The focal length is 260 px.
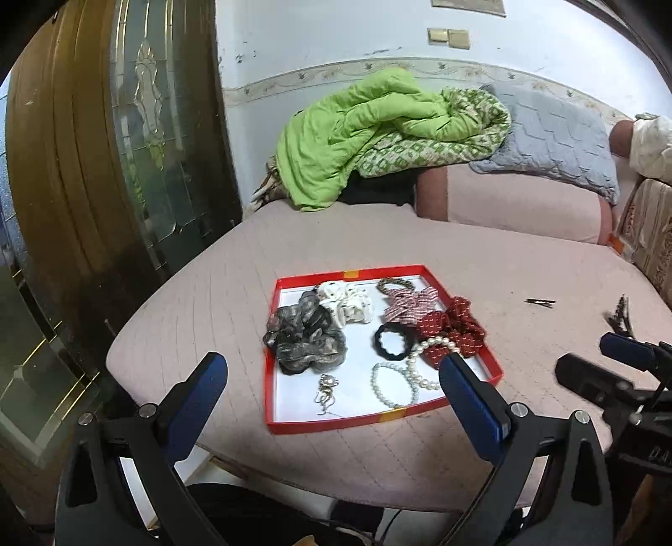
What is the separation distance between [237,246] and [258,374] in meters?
0.427

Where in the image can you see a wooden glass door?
[105,168]

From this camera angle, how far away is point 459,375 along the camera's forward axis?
8.8 centimetres

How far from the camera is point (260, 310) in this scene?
1.331 ft

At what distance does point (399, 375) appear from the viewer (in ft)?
0.917

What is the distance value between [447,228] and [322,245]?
0.357 metres

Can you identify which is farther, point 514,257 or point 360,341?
point 514,257

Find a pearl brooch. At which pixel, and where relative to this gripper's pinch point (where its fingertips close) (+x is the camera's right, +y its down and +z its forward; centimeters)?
(328, 384), offset (-0.6, 8.0, 13.9)

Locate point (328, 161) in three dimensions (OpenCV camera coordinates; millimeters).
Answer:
(-17, -366, 730)

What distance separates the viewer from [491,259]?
1.663ft

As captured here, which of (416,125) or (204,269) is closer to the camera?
(204,269)

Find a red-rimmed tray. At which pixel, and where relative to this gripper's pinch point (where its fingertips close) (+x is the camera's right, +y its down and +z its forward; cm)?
(430, 279), offset (16.5, -3.7, 29.0)

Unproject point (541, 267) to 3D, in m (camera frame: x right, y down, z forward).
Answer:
(0.486, -0.032, 0.462)

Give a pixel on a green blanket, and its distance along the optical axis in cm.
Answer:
(370, 130), 74.3 cm

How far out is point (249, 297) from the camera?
0.441 metres

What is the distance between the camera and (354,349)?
318 mm

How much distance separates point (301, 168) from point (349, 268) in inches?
17.18

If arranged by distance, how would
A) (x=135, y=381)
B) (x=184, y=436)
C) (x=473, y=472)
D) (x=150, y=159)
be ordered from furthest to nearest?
(x=150, y=159) > (x=135, y=381) > (x=473, y=472) > (x=184, y=436)

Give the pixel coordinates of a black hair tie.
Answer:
(393, 341)

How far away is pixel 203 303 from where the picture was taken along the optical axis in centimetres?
43.9

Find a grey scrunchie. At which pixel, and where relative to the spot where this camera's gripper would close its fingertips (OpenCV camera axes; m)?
(305, 338), offset (-0.033, 0.031, 0.157)

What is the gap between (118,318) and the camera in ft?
2.080

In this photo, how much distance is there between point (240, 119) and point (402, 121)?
79.9 centimetres
